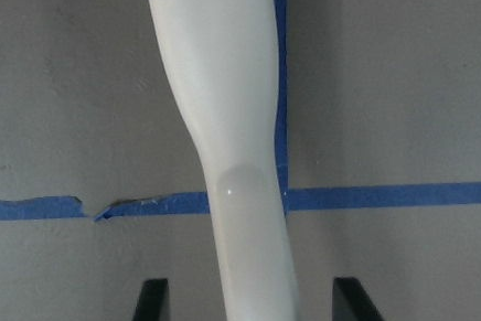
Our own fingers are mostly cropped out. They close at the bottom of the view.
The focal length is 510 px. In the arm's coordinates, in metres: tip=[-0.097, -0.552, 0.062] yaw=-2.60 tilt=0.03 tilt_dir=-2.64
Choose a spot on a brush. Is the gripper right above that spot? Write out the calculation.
Brush: at (201, 22)
Where the gripper would land: (251, 307)
Offset right in the image ≈ -0.013 m
Offset up in the image ≈ 0.089 m
Image right, in the arm's axes = (cos(yaw), sin(yaw)) = (cos(-2.60), sin(-2.60)) = (-0.857, -0.516)
Image up, in the arm's axes = (-sin(yaw), cos(yaw)) = (0.516, -0.857)
Move = offset right × image right + offset up × image up = -0.013 × (-0.857, -0.516) + 0.089 × (0.516, -0.857) = (0.057, -0.070) m
New position = tip + move = (-0.097, -0.552) + (0.057, -0.070) = (-0.040, -0.622) m
Distance to move = √(0.057² + (-0.070)²) = 0.090 m
Lined up (within 0.02 m)? 0.090 ≥ 0.02, so no
